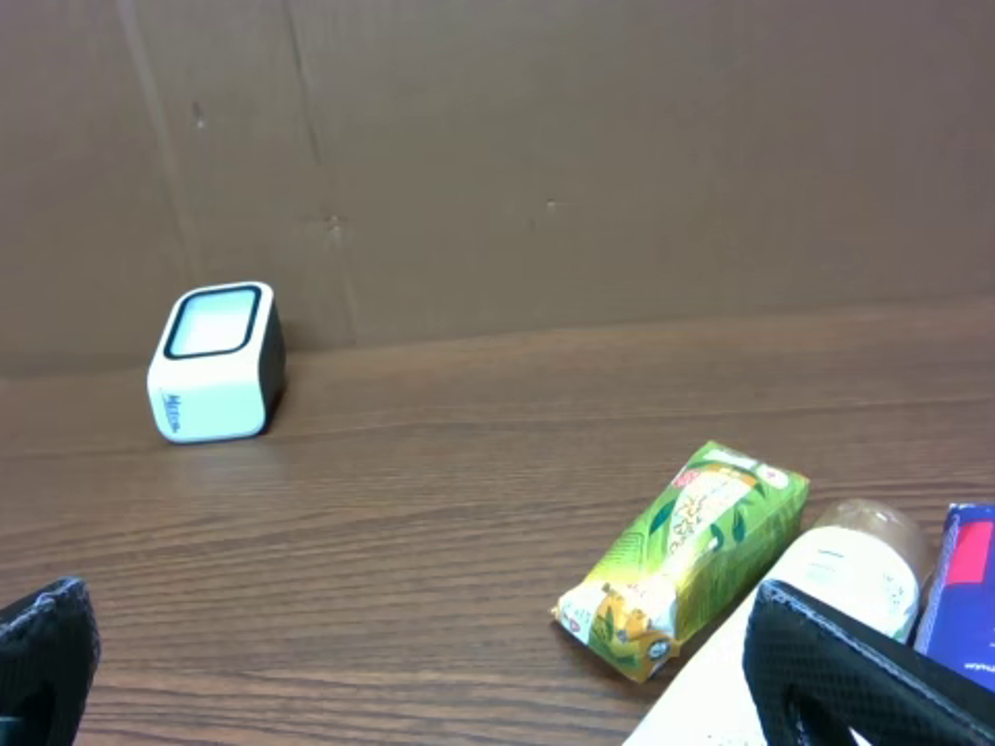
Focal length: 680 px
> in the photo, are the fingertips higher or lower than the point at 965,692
higher
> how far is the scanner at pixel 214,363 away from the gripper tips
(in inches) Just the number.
17
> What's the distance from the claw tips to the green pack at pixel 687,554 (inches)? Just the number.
9
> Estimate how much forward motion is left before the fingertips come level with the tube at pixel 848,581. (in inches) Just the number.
5
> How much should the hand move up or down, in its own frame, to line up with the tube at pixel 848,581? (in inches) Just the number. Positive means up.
-4
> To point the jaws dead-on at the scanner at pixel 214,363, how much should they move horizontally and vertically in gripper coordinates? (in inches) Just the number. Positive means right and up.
(-6, -5)
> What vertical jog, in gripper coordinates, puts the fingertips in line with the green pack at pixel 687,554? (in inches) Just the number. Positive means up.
-5
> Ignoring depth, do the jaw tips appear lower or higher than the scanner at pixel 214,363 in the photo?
lower
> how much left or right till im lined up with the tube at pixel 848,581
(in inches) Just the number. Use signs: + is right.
+7
